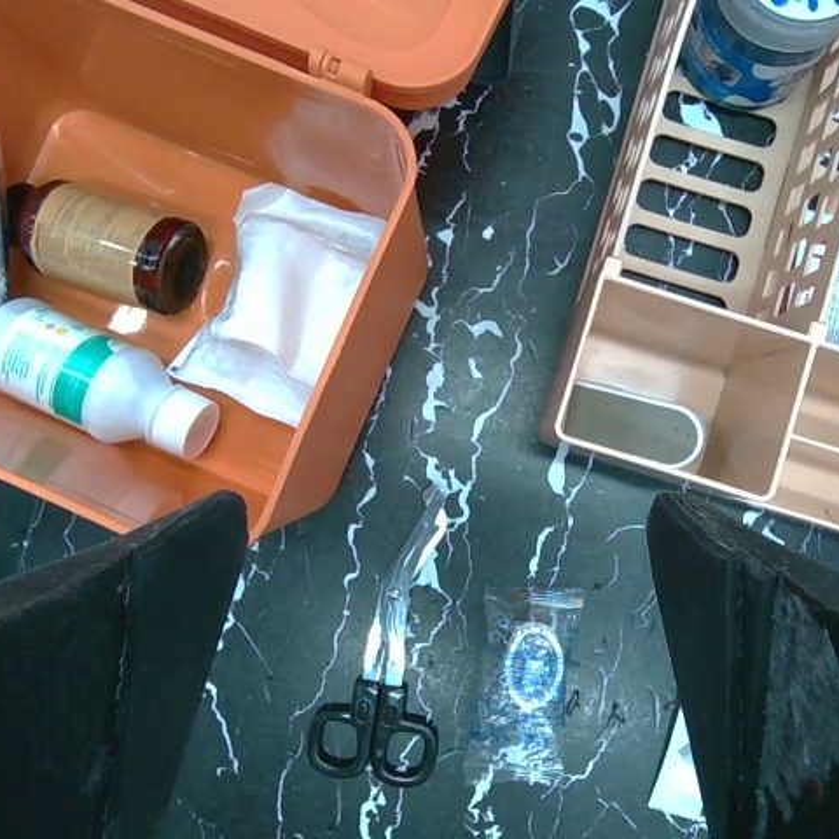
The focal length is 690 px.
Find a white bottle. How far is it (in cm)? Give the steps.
Position in the image: (65, 367)
Edges: (75, 425), (117, 340)
Span in pixels = √((117 - 75)² + (425 - 340)²) = 95 px
True span ≈ 4.1 cm
Depth = focal length × true span / span in pixels = 690 × 4.1 / 95 = 29.8 cm
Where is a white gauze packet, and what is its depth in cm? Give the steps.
Position in the image: (305, 252)
Edges: (233, 397), (318, 202)
Span in pixels = √((318 - 233)² + (397 - 202)²) = 213 px
True span ≈ 10.2 cm
Depth = focal length × true span / span in pixels = 690 × 10.2 / 213 = 33.0 cm
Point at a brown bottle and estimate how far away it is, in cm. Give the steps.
Position in the image: (100, 243)
Edges: (88, 287), (117, 199)
Span in pixels = √((117 - 88)² + (287 - 199)²) = 93 px
True span ≈ 4.1 cm
Depth = focal length × true span / span in pixels = 690 × 4.1 / 93 = 30.4 cm
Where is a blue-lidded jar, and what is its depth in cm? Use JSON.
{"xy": [748, 51], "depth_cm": 29.5}
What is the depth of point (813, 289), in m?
0.27
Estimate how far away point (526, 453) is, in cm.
33.8
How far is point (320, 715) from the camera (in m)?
0.33
